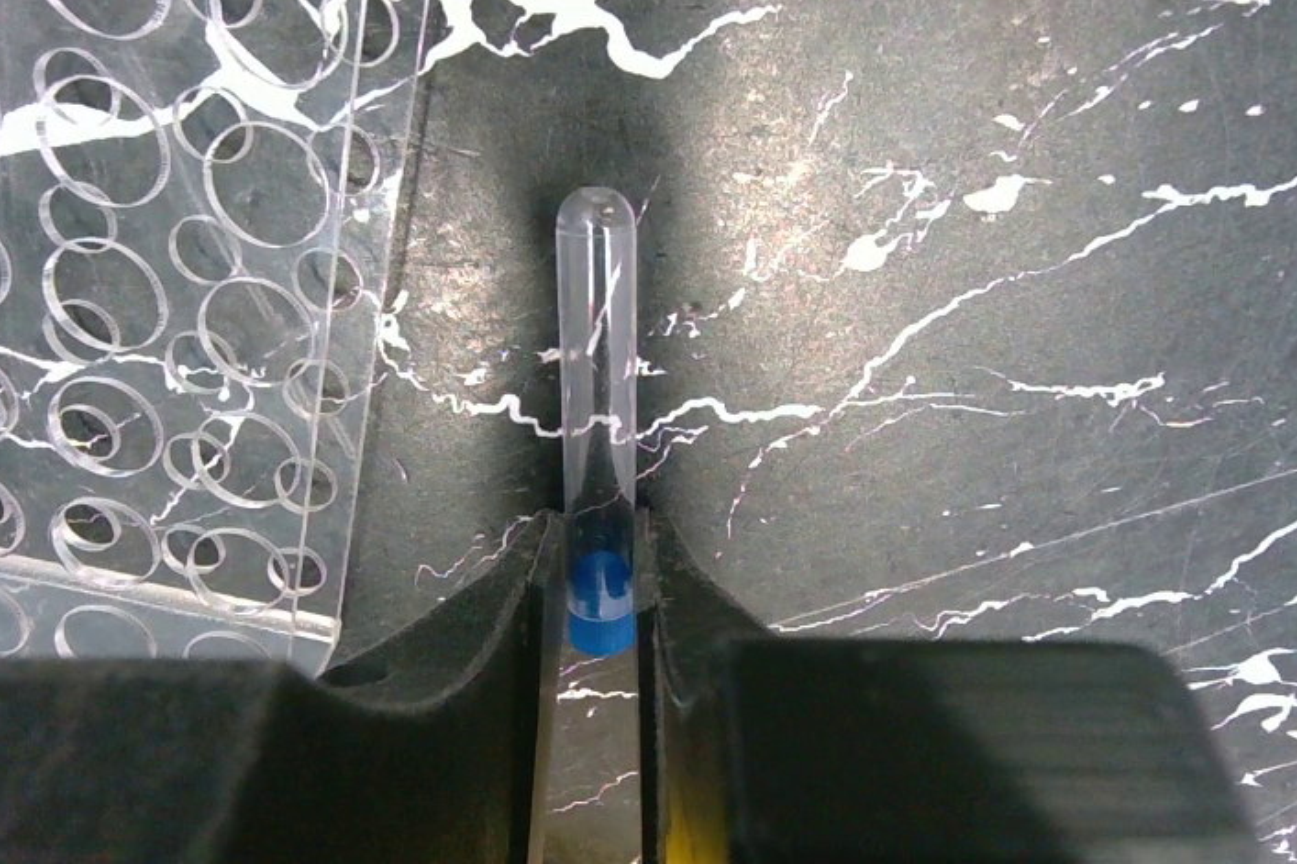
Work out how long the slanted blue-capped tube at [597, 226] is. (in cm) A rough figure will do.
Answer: 9 cm.
